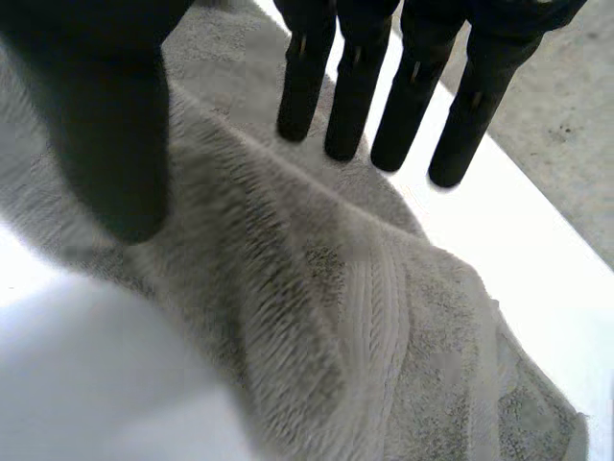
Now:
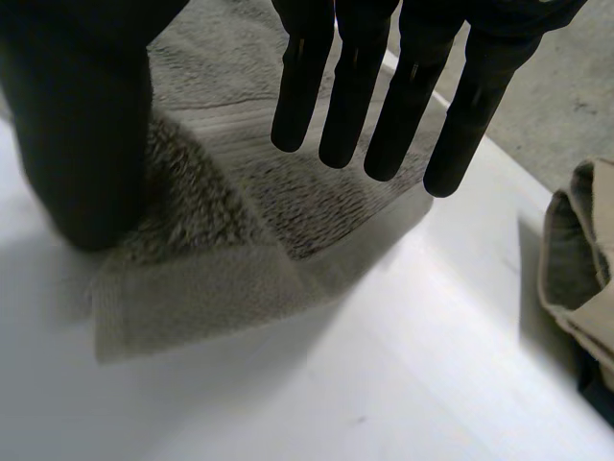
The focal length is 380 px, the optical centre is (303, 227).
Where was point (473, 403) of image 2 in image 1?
out of view
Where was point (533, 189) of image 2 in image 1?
out of view
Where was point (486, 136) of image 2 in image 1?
[585, 242]
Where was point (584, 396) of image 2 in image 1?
out of view
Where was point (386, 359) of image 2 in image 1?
out of view
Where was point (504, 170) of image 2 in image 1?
[602, 298]
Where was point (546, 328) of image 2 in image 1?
out of view
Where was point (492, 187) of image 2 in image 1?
[588, 339]
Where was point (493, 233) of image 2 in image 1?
[586, 424]
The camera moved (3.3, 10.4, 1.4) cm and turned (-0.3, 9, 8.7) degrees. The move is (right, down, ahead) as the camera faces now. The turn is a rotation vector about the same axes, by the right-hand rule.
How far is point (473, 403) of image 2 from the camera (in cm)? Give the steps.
In image 1: out of view, so can't triangulate
Estimated depth ≈ 14.8 cm
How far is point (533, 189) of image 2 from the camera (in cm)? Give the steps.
In image 1: out of view, so can't triangulate
Estimated depth ≈ 49.4 cm
